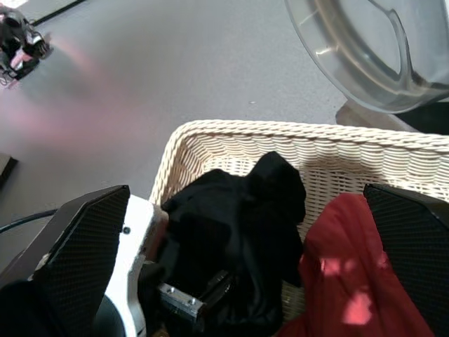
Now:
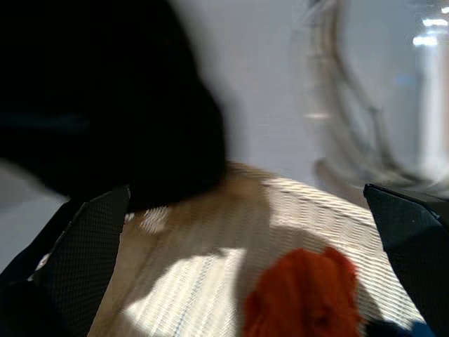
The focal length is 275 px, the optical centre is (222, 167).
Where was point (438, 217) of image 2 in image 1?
on the gripper
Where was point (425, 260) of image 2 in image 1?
on the gripper
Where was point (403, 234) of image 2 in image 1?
on the gripper
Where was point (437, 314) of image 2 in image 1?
on the gripper
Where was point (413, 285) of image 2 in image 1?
on the gripper
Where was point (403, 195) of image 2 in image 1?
on the gripper
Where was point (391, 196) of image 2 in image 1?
on the gripper
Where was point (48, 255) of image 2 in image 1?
on the gripper
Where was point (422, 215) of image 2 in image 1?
on the gripper
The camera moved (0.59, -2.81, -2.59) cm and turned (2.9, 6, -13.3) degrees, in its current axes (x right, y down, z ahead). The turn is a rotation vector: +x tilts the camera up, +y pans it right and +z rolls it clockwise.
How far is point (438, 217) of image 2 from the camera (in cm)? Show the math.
Same point in image 1: it moves with the camera, so can't triangulate
Estimated depth ≈ 7.0 cm
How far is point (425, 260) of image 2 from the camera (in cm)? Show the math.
Same point in image 1: it moves with the camera, so can't triangulate
Estimated depth ≈ 7.5 cm
